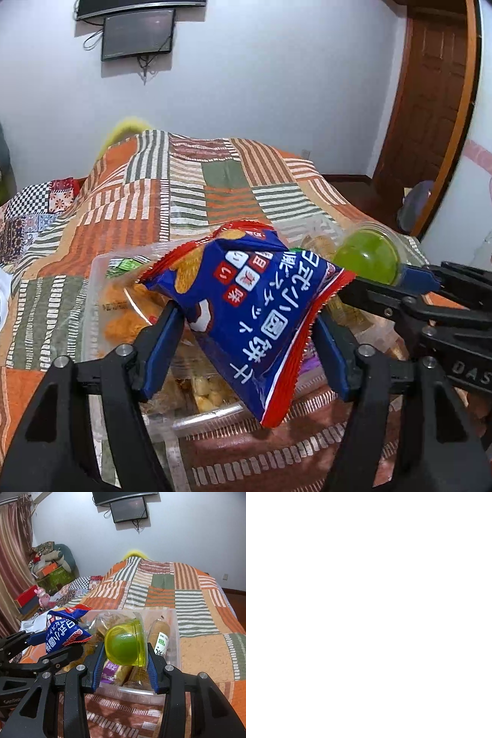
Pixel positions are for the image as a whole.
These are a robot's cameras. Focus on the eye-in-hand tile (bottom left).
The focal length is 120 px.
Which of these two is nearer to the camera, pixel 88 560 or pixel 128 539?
pixel 128 539

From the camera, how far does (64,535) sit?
4.214ft

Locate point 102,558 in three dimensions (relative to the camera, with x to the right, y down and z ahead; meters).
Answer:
(-0.273, -0.772, 1.437)

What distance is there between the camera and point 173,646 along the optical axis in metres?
0.151

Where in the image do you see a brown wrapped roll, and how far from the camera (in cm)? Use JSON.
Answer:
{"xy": [161, 635], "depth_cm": 16.7}

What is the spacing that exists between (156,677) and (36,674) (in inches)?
3.97

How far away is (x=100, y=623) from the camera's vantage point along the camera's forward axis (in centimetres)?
20.0

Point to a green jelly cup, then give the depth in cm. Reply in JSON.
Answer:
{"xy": [125, 645], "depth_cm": 9.5}

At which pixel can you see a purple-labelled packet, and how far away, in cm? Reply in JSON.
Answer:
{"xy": [110, 671], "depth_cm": 15.8}

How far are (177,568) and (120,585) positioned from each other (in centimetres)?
32.6

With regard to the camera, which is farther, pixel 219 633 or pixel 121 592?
pixel 121 592

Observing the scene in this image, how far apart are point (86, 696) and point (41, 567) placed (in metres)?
1.677

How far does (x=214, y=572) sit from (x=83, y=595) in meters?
1.567

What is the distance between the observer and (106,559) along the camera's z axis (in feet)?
4.726

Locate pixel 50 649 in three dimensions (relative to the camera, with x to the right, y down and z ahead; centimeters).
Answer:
(-8.9, 4.2, 11.9)

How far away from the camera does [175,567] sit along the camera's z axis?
0.557m

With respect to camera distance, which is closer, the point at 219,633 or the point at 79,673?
the point at 79,673

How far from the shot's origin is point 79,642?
0.395 ft

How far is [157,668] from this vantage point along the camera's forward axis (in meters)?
0.075

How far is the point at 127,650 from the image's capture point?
9.4cm
